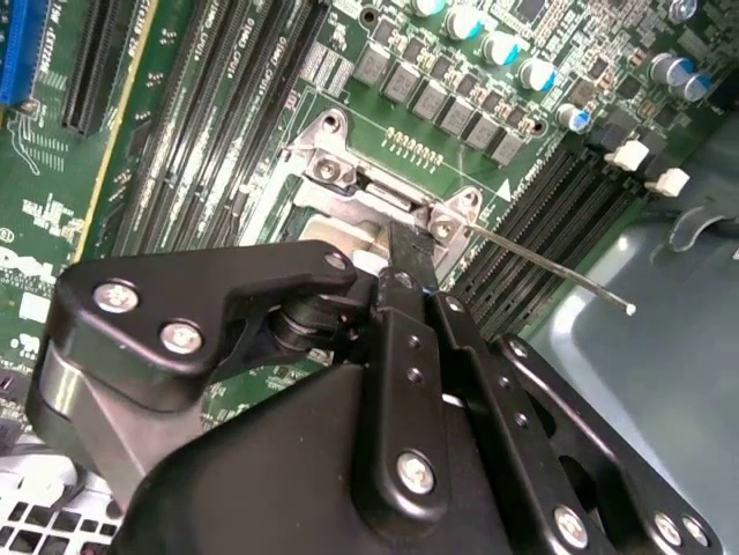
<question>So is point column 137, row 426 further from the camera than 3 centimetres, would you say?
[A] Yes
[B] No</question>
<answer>A</answer>
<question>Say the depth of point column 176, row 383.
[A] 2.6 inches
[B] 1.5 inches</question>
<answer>A</answer>
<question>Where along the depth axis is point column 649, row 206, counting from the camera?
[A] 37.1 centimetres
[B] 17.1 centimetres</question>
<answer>B</answer>
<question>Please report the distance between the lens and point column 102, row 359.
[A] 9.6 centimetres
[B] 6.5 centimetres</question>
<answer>B</answer>
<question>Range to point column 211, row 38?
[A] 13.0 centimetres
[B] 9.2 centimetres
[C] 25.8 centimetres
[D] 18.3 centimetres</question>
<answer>A</answer>
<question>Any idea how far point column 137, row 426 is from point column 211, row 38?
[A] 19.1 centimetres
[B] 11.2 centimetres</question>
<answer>B</answer>
